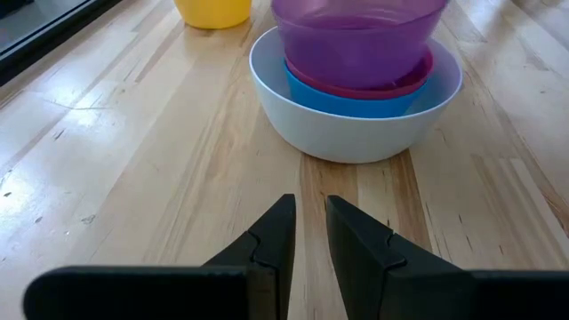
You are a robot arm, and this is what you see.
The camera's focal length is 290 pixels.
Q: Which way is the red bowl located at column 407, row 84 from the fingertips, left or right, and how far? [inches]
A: 2.9 inches right
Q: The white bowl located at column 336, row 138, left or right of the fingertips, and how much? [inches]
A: 0.9 inches right
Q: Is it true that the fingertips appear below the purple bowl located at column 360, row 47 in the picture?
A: yes
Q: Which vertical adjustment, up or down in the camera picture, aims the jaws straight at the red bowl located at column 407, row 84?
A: up
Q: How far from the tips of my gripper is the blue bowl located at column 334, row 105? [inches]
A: 4.3 inches
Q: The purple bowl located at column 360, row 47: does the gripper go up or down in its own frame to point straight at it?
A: up
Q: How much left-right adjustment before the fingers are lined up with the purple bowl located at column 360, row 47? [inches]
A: 1.3 inches right
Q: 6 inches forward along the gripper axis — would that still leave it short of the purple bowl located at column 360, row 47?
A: no
